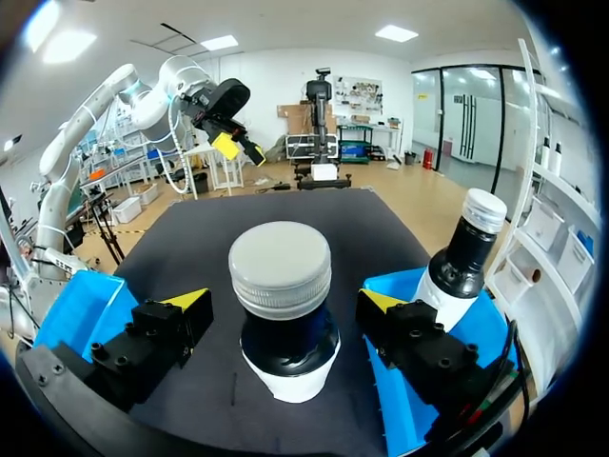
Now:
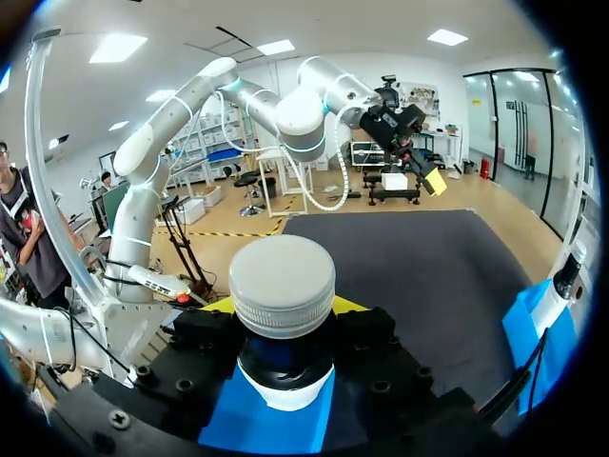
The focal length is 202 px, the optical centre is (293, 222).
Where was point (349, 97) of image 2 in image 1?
[178, 87]
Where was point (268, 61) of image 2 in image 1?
[212, 56]
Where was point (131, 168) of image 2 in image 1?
[49, 169]
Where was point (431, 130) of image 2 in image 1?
[371, 123]
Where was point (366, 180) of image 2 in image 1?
[298, 172]
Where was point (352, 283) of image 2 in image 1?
[185, 257]
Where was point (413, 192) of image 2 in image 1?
[343, 182]
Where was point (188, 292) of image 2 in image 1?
[84, 269]
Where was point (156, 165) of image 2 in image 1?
[67, 165]
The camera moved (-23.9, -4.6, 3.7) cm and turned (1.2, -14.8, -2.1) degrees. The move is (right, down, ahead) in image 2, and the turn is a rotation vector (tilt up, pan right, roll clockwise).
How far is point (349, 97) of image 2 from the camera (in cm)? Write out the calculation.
Same point in image 1: (178, 87)
Lens distortion: too large to triangulate
Depth ≈ 30.4 cm
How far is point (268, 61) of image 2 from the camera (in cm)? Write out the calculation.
Same point in image 1: (212, 56)
Lens distortion: too large to triangulate
Depth ≈ 313.2 cm
